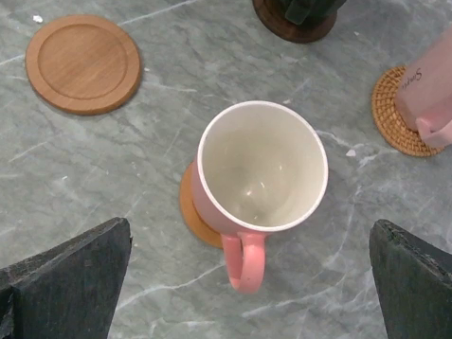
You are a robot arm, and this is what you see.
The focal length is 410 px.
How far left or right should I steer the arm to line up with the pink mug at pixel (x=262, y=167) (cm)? right: 0.3 centimeters
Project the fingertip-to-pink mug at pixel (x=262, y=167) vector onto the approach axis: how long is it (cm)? approx. 13.6 centimeters
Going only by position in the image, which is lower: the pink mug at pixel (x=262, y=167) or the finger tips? the finger tips
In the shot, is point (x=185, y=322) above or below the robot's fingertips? below
